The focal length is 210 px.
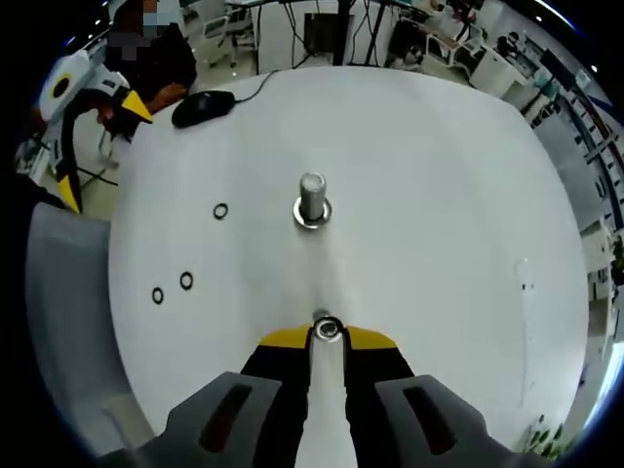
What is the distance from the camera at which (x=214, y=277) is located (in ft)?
0.60

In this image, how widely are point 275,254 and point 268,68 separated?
1864 mm

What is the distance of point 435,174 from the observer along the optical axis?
23.2 centimetres

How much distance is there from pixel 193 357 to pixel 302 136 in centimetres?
28.1

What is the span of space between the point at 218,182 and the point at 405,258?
0.717 ft

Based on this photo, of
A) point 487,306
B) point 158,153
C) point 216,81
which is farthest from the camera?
point 216,81

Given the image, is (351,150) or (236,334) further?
(351,150)

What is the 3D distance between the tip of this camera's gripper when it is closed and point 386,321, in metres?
0.08

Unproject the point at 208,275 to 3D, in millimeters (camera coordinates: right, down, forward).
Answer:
(-110, 37, 182)

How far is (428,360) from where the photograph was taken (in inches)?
6.58

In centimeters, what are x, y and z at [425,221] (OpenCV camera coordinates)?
(11.9, -1.9, 21.1)

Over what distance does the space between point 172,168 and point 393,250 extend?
0.29 m

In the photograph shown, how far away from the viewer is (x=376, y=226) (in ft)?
0.67

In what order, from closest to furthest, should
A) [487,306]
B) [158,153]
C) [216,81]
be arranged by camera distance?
[487,306]
[158,153]
[216,81]

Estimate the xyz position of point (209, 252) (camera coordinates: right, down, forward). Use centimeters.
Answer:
(-11.1, 1.4, 18.8)

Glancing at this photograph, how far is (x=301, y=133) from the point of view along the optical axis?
9.30 inches

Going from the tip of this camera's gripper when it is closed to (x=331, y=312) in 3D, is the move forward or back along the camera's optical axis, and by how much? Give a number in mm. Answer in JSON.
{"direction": "forward", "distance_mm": 54}

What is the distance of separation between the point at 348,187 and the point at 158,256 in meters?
0.23

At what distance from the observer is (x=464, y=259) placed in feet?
0.66

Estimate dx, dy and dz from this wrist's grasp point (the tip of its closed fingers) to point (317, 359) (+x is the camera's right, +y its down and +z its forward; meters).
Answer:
(-0.006, 0.048, 0.040)

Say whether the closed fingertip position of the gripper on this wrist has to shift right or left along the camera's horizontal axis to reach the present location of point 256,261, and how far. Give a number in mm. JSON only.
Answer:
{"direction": "left", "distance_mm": 63}

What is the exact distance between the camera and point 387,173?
22.6 cm

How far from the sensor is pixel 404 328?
0.18 m

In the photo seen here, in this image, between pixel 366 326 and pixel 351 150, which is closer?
pixel 366 326

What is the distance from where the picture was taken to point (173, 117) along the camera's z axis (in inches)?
8.57

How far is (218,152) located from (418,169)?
0.832 ft

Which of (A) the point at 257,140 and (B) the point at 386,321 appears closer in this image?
(B) the point at 386,321
